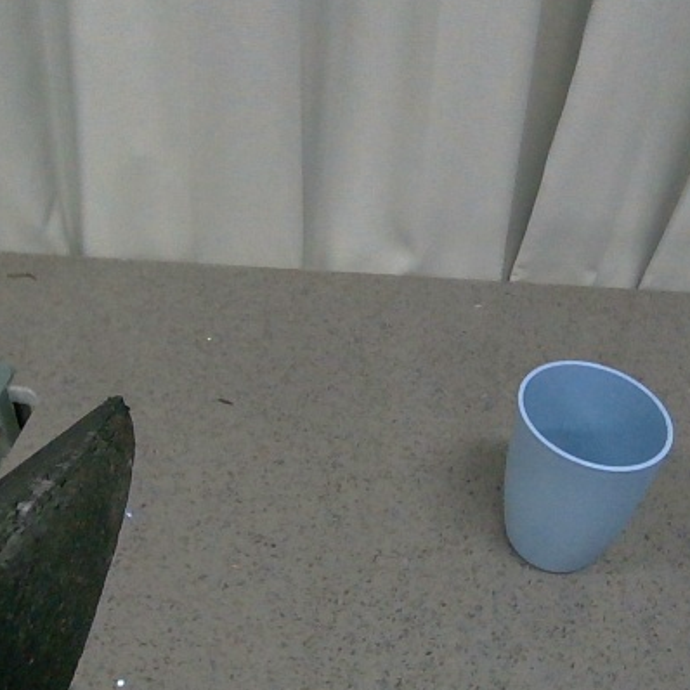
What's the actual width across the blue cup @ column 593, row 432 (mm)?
Somewhere near 71 mm.
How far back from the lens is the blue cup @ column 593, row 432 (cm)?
Its depth is about 40.1 cm.
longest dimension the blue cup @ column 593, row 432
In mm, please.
That's around 117 mm.
